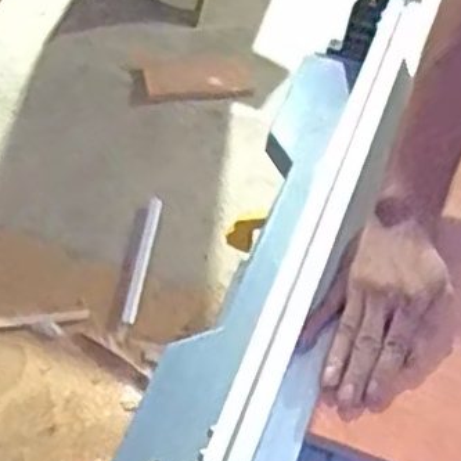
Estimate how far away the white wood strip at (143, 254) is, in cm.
181.5
